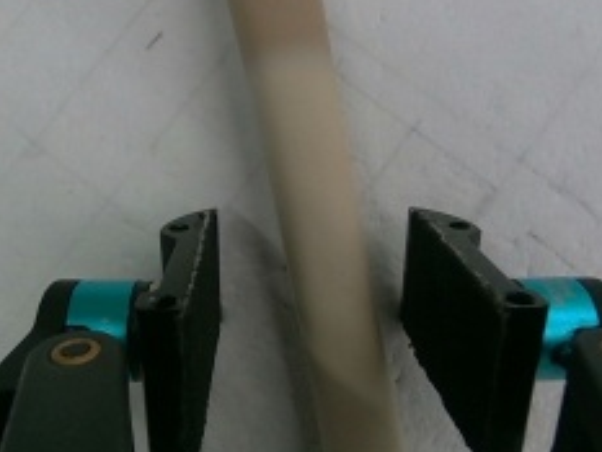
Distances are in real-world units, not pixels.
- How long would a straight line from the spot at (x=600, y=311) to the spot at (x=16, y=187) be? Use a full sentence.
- Taking depth into account, the spot at (x=600, y=311) and the spot at (x=16, y=187) are 4.0 in apart.
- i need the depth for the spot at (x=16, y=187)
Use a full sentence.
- Measured from the camera, the spot at (x=16, y=187) is 4.2 in away.
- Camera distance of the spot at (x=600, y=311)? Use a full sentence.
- The spot at (x=600, y=311) sits 3.0 in from the camera.
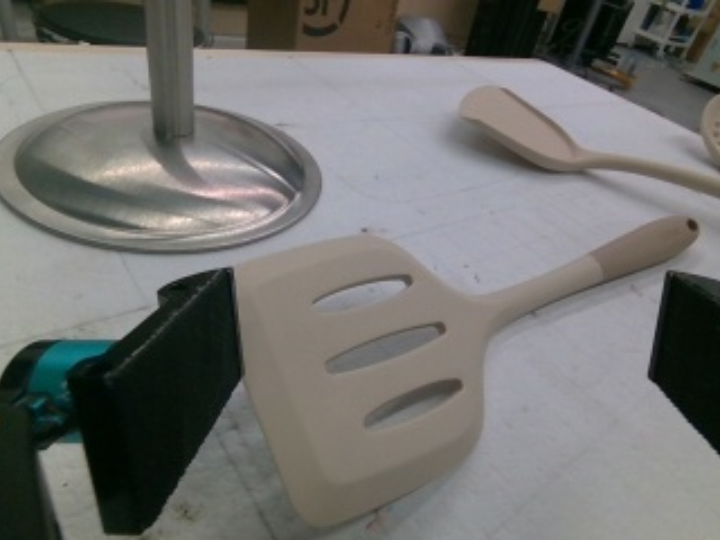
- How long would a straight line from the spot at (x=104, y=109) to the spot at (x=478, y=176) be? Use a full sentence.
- Taking depth into account, the spot at (x=104, y=109) and the spot at (x=478, y=176) are 8.7 in apart.
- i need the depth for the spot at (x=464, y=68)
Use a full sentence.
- Measured from the camera, the spot at (x=464, y=68) is 20.7 in away.
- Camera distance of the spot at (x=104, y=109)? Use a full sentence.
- The spot at (x=104, y=109) sits 10.7 in from the camera.
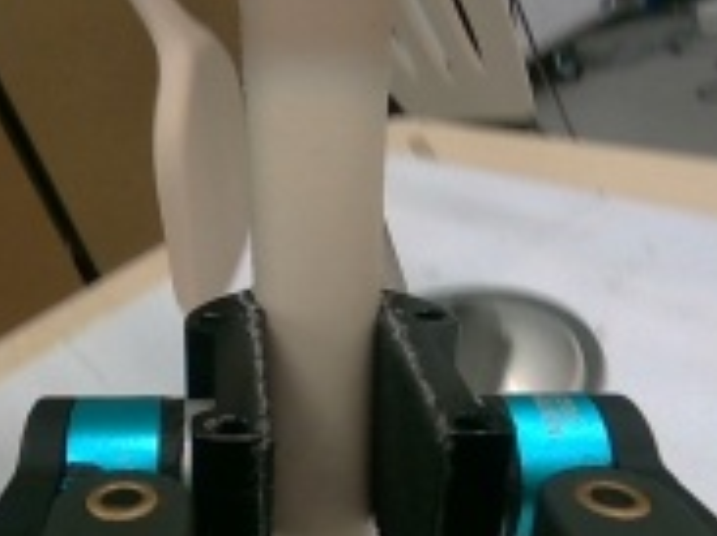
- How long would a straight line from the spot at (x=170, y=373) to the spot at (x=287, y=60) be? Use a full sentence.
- Taking depth into account, the spot at (x=170, y=373) and the spot at (x=287, y=60) are 15.1 in apart.
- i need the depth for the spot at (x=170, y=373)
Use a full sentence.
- Measured from the camera, the spot at (x=170, y=373) is 17.4 in away.
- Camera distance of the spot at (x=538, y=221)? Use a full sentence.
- The spot at (x=538, y=221) sits 18.5 in from the camera.
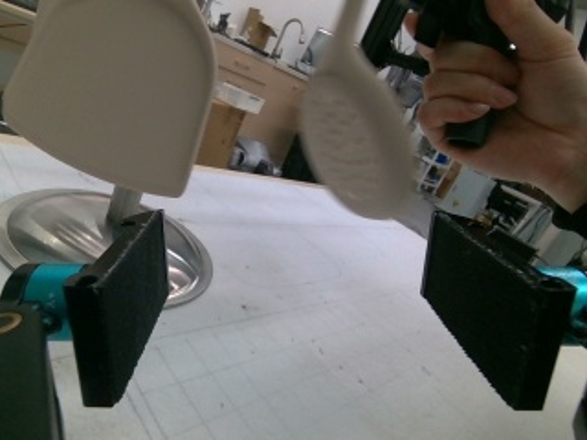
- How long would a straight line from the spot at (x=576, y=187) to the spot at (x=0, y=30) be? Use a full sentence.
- Taking depth into account, the spot at (x=576, y=187) and the spot at (x=0, y=30) are 80.3 in apart.
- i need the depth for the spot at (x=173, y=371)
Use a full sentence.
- Measured from the camera, the spot at (x=173, y=371) is 7.7 in away.
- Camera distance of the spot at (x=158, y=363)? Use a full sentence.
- The spot at (x=158, y=363) sits 7.7 in from the camera.
